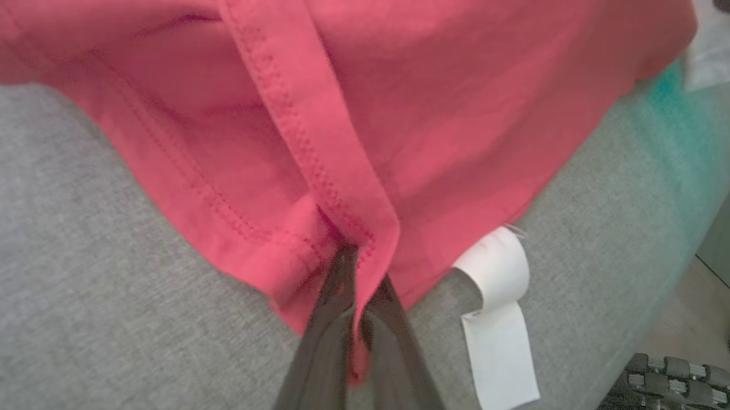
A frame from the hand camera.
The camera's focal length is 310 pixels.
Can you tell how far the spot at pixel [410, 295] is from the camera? 10.3 cm
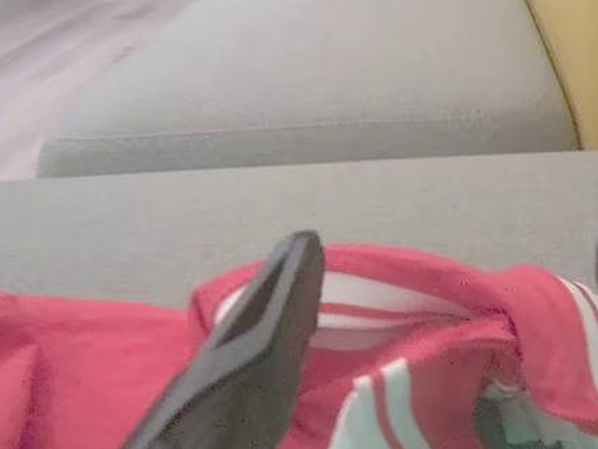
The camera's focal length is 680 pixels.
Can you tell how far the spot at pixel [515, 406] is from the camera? 26.1 cm
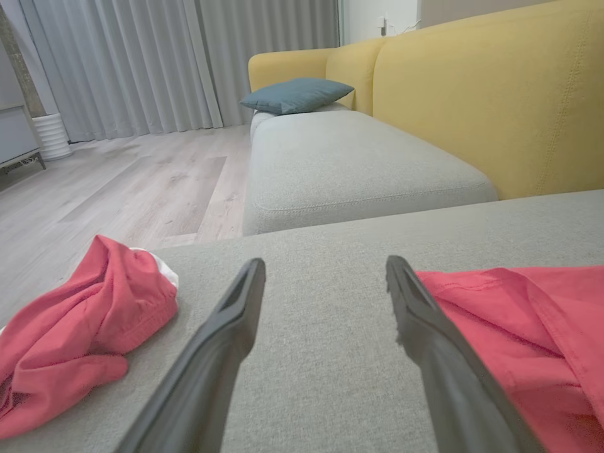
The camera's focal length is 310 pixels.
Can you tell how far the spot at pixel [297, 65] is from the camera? 265.8 cm
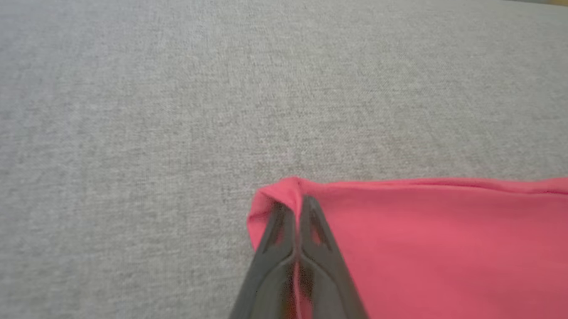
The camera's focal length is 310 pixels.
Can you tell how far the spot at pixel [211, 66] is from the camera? 14.4 cm
